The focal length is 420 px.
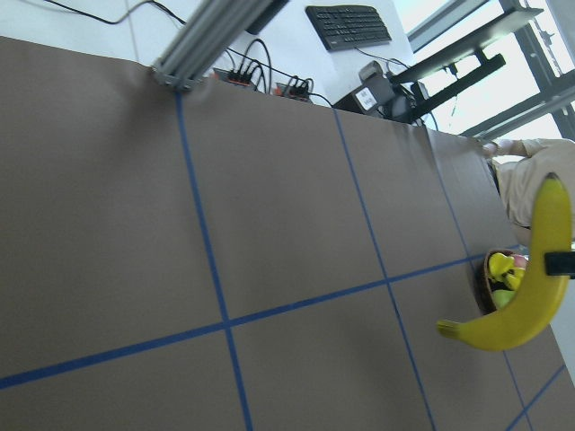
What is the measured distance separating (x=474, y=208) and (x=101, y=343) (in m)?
1.12

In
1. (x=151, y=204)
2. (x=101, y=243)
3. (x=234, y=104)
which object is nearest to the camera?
(x=101, y=243)

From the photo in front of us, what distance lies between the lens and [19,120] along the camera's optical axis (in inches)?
18.87

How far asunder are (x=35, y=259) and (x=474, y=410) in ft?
2.90

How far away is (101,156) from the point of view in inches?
20.89

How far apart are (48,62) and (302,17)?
83.0 cm

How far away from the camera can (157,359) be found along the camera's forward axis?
1.603ft

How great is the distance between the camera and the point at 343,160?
2.913ft

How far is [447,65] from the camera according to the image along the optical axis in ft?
3.89

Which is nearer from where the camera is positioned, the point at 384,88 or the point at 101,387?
the point at 101,387

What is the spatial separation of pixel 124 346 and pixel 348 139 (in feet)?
2.10

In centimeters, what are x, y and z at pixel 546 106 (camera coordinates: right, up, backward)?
(81.4, 34.8, -130.6)

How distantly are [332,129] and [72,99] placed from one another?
0.53 m

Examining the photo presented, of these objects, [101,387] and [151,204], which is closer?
[101,387]

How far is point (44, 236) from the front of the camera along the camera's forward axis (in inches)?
17.91

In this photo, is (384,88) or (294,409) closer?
(294,409)

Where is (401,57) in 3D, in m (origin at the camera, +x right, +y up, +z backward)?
(0.425, 0.596, -1.559)

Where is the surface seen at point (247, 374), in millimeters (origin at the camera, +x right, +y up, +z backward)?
(-54, -212, -560)

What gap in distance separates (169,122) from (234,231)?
0.19 metres

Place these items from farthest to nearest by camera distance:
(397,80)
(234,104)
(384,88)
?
(384,88) → (397,80) → (234,104)

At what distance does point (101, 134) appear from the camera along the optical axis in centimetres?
54.1

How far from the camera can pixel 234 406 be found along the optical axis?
1.741 ft

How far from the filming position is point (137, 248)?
520mm
